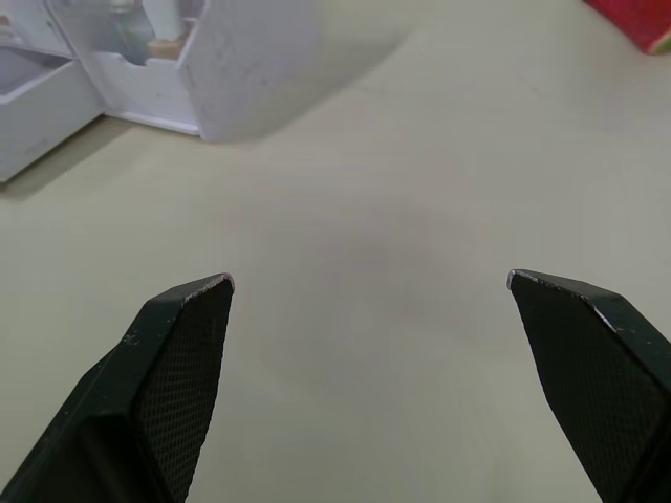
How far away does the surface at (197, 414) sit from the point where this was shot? 7.5 cm
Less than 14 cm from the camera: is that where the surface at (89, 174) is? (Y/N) N
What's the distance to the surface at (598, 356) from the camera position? 6.9 cm
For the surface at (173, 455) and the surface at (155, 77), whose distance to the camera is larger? The surface at (155, 77)
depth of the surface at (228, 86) 34.0 cm
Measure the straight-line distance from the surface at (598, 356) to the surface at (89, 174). 37.4 cm
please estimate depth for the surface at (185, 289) 8.2 cm
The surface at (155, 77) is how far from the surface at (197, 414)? 32.0 cm
